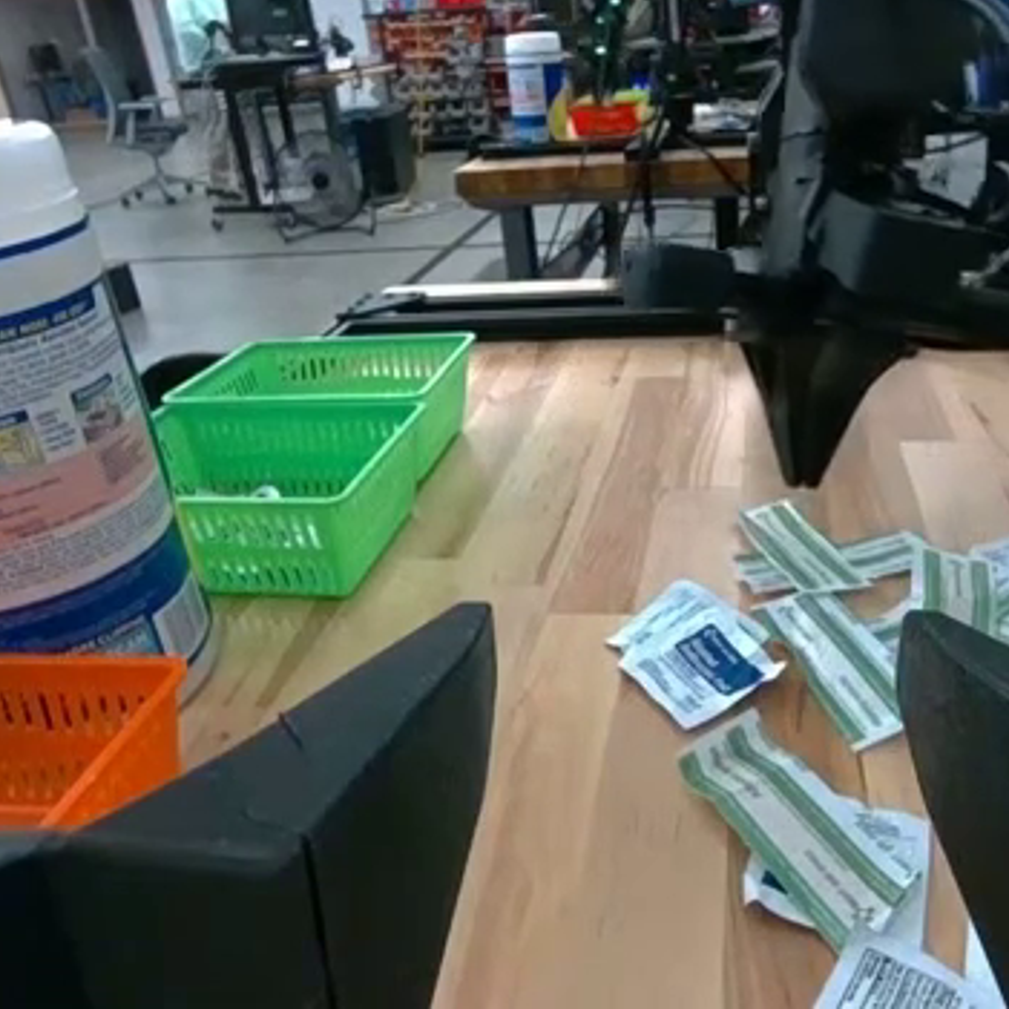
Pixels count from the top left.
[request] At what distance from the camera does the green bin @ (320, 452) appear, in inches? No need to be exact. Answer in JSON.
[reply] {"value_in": 21}
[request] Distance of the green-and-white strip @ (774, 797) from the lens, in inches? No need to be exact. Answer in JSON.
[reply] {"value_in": 12}
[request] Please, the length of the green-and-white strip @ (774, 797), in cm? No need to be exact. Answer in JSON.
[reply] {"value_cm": 9}
